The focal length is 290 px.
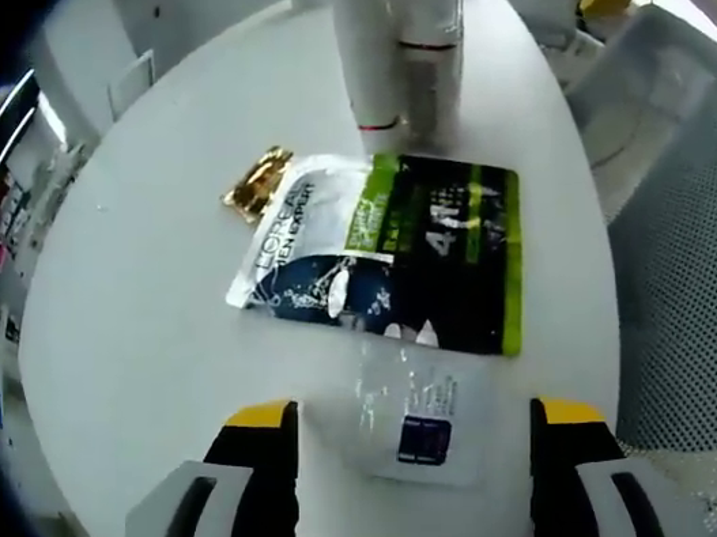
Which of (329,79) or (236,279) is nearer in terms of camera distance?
(236,279)

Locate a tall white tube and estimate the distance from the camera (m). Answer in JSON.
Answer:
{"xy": [361, 41], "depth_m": 0.107}

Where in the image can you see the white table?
(144, 299)

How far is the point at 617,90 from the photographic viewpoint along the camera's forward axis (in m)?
0.150

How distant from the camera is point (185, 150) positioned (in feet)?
0.907

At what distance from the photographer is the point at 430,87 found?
133 millimetres

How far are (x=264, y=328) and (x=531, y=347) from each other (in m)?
0.138

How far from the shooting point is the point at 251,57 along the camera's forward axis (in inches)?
16.14

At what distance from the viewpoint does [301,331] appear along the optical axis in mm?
145

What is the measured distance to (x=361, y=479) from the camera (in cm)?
10.7

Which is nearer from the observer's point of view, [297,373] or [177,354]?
[297,373]

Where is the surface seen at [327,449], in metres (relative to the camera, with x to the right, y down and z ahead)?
(-0.018, 0.084, 0.116)

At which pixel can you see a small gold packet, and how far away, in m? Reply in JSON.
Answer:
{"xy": [256, 180], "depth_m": 0.207}

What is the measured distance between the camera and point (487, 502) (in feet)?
0.288

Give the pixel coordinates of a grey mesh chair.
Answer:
[716,257]

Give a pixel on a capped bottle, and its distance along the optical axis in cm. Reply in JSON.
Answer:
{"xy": [427, 48], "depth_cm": 11.1}

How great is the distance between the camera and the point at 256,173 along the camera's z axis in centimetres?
21.1

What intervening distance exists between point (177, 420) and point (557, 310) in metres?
0.230

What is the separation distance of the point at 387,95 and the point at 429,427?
0.552ft

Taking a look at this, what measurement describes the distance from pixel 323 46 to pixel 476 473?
19.98 inches

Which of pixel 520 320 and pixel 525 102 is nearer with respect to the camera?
pixel 520 320

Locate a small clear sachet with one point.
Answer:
[417, 415]

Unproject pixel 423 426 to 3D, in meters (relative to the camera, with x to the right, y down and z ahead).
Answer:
(0.027, 0.070, 0.112)
